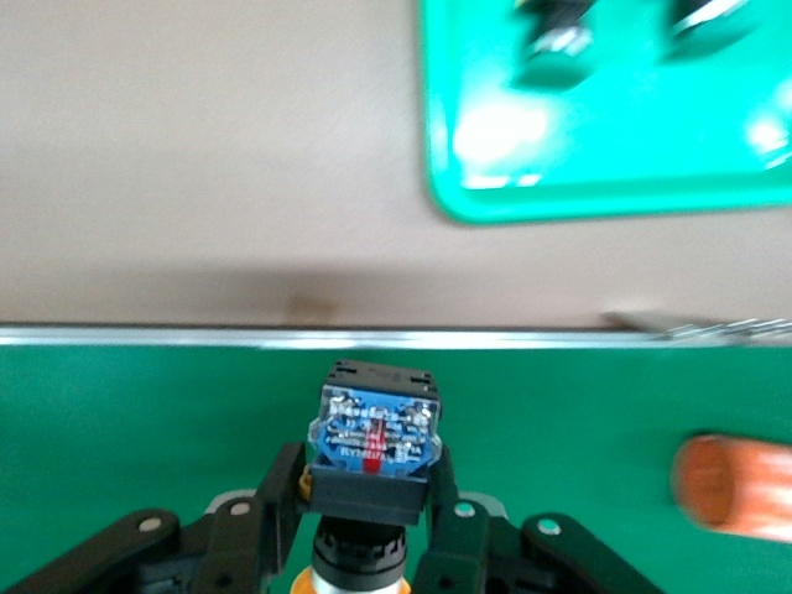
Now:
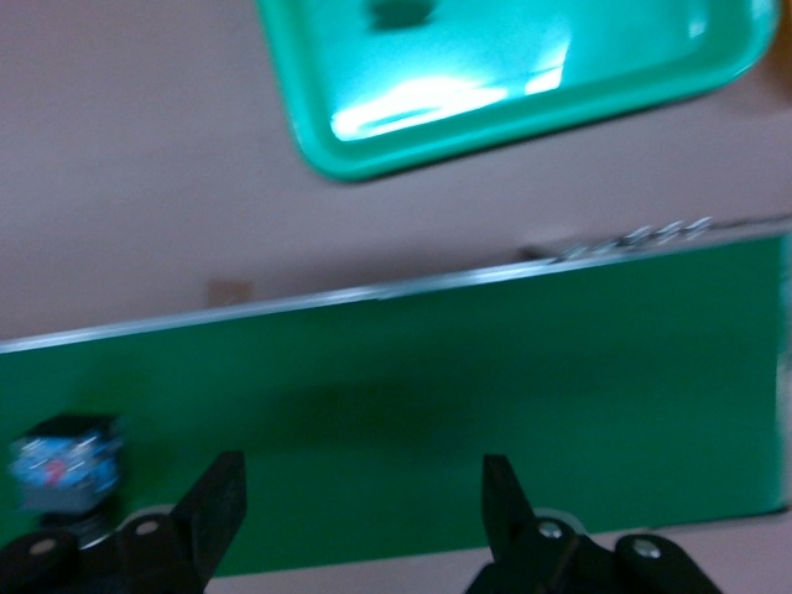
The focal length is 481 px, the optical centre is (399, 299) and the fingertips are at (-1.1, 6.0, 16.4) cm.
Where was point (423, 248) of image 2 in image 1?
[515, 298]
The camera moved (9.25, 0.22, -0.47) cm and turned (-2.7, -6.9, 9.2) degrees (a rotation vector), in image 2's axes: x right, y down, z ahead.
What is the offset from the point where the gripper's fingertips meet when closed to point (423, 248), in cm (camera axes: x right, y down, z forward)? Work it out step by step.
Same point in image 1: (515, 298)
Lens distortion: small
With the camera's turn undone = (515, 298) rotated by (2.7, 6.9, -9.2) degrees = (575, 251)
Disparity in x = 575 - 423 = 152 px
Pixels from centre = 575 - 399 = 176 px
Depth = (focal length * move right - pixels from centre * move ahead) / disparity = (481 * 9.25 - 176 * (-0.47)) / 152 = (4449.25 - (-82.72)) / 152 = 4531.97 / 152 = 29.8 cm
Right of the camera = (x - centre x) * depth / focal length = (423 - 399) * 29.8 / 481 = 1.5 cm
Down from the camera = (y - centre y) * depth / focal length = (248 - 299) * 29.8 / 481 = -3.2 cm
Offset = (right, down, depth) - fingertips = (1.5, -3.2, 29.8) - (-1.1, 6.0, 16.4) = (2.6, -9.2, 13.4) cm
Between the fingers? no
